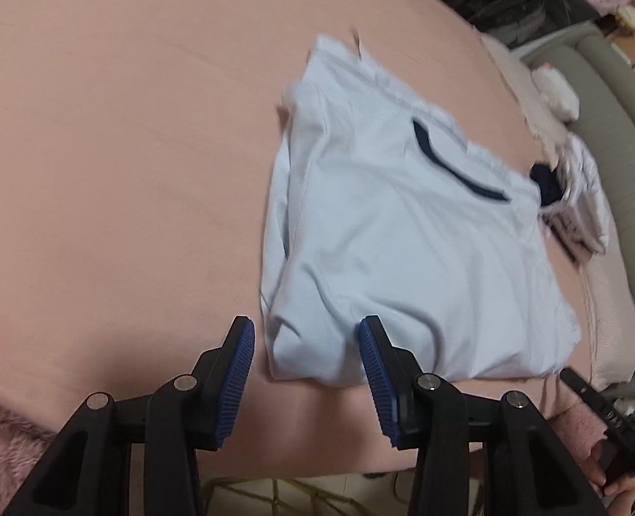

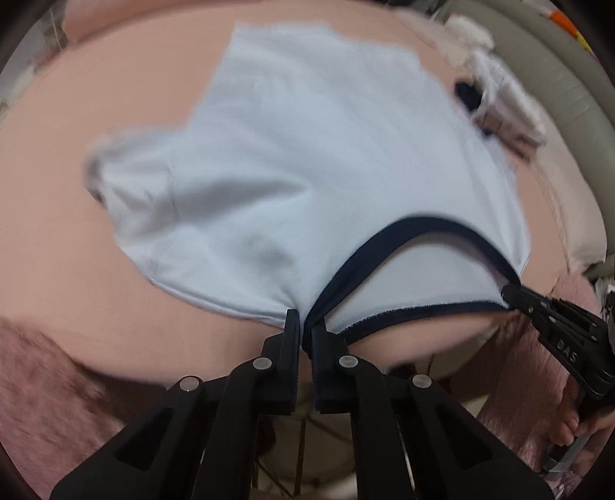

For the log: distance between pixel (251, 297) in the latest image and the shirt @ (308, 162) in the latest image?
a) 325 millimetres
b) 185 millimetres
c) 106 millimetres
c

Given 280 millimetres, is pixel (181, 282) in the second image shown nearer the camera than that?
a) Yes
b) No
a

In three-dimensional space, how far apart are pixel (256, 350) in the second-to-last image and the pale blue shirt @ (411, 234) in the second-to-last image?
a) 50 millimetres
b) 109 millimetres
b

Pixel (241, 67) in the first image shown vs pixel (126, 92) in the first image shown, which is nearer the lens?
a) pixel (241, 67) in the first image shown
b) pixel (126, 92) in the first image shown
b

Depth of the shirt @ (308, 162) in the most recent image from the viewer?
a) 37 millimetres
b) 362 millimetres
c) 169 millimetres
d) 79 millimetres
c

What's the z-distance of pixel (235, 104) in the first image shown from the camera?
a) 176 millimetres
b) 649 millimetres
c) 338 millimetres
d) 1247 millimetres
a

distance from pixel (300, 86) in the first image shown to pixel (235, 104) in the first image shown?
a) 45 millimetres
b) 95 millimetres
a

